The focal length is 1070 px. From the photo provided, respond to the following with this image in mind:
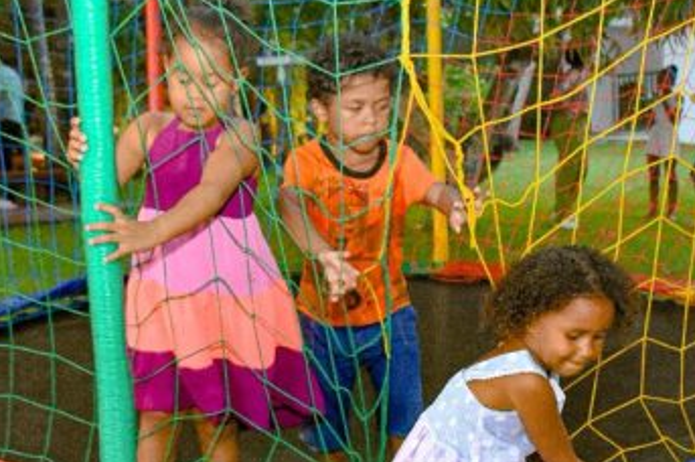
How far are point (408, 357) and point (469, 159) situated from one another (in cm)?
479

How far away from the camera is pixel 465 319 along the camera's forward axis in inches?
164

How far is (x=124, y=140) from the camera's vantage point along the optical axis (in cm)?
235

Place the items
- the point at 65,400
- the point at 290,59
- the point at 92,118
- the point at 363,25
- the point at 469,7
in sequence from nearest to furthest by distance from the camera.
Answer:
1. the point at 92,118
2. the point at 290,59
3. the point at 65,400
4. the point at 469,7
5. the point at 363,25

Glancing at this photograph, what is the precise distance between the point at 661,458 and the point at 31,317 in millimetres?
2455

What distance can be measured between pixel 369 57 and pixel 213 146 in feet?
1.32

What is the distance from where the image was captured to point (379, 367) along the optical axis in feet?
8.47

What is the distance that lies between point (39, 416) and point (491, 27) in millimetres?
4877

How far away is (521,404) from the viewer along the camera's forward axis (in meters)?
1.58

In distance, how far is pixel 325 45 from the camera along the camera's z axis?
8.92ft

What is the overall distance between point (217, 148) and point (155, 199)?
0.27 metres

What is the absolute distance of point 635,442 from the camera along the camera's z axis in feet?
9.25

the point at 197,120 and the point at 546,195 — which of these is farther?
the point at 546,195

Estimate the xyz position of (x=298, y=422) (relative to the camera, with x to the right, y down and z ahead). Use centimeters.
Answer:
(-12, 47, 262)

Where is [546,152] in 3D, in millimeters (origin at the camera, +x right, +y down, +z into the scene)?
(2279, -892, 12267)

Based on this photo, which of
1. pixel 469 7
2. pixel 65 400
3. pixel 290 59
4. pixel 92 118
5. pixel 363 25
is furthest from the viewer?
pixel 363 25

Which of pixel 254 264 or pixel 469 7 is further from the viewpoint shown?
pixel 469 7

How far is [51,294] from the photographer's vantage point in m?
4.13

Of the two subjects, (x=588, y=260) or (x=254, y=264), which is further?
(x=254, y=264)

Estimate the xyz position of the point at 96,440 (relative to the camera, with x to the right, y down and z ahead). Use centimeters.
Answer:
(-68, 57, 294)

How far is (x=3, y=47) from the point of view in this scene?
1225 centimetres

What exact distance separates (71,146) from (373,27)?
387 cm

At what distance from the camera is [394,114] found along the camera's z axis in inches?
86.7
